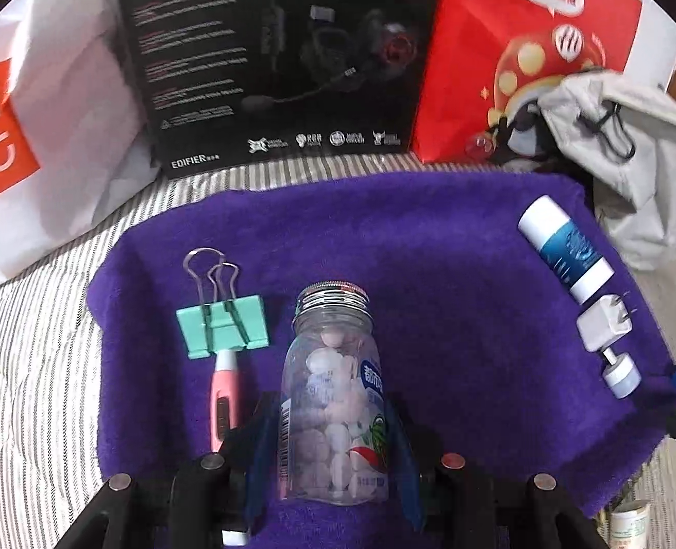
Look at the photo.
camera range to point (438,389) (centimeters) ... 14.4
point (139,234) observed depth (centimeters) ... 15.3
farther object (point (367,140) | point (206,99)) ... point (367,140)
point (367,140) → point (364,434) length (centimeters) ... 23.4
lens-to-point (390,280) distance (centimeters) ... 17.9
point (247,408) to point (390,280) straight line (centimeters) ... 10.3
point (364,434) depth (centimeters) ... 8.1
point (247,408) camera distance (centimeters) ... 13.3
